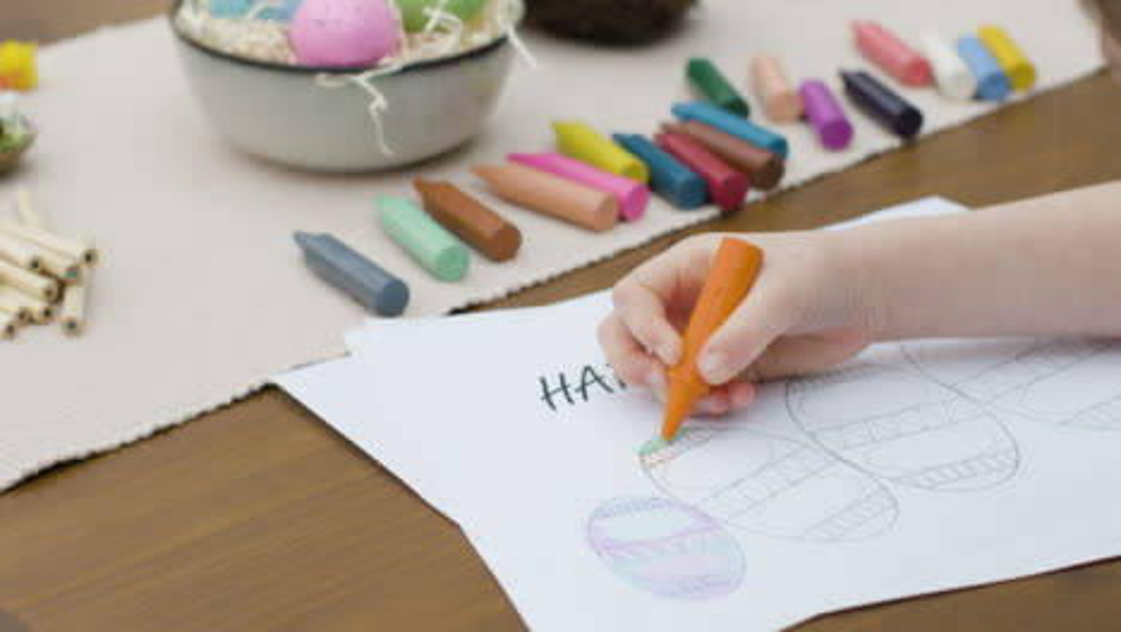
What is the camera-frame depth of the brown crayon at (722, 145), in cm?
129.9
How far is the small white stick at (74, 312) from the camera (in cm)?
117.4
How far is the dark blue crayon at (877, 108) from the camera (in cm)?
136.6
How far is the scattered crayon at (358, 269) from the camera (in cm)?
118.8
